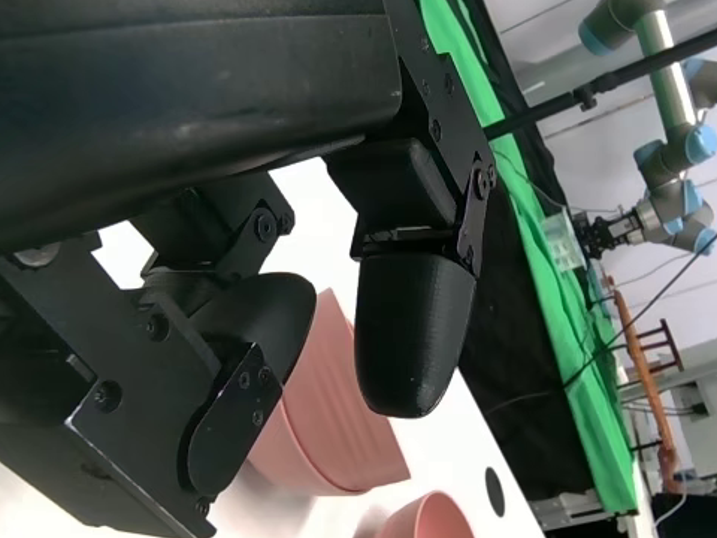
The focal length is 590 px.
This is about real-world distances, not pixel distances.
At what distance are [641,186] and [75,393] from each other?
7.155ft

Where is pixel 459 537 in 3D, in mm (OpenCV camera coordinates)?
(77, 205, 444)

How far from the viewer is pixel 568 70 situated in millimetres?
1716

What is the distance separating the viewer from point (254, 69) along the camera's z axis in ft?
0.251

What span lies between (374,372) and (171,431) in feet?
0.168

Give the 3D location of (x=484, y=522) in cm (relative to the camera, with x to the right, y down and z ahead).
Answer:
(13.6, 27.4, 62.7)

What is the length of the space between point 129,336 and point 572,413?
3.749ft

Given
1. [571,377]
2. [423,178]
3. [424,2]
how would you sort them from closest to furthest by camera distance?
1. [423,178]
2. [424,2]
3. [571,377]

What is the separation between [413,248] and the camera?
138 millimetres

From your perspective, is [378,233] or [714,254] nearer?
[378,233]

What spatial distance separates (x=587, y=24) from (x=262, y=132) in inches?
65.33

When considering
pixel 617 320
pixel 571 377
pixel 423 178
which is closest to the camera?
pixel 423 178

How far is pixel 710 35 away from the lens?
2.629 ft

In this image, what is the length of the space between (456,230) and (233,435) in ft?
0.215

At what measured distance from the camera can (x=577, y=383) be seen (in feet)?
3.577

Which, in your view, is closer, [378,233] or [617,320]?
[378,233]

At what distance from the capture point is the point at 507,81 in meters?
1.421

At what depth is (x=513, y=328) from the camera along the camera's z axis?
42.26 inches

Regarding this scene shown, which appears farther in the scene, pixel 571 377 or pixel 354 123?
pixel 571 377

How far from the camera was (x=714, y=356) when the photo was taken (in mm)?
1658

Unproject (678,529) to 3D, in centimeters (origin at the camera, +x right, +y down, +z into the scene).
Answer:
(85.7, 70.0, 150.3)

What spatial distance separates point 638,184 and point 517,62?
59.9cm

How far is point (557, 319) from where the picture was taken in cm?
106.7
